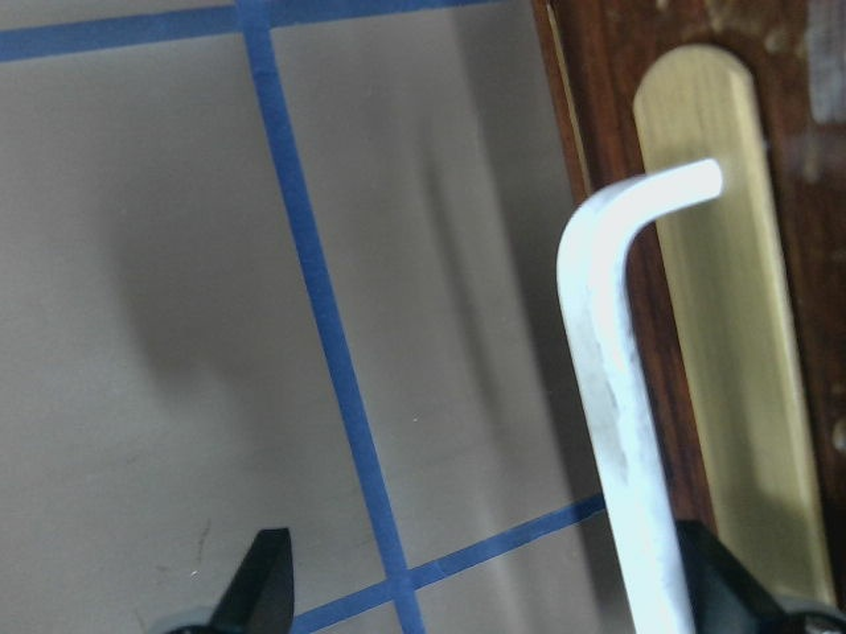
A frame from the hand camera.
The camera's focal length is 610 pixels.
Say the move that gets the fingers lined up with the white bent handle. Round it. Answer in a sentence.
Depth aside, aligning with the white bent handle needs a move of 0.03 m right and 0.08 m up.
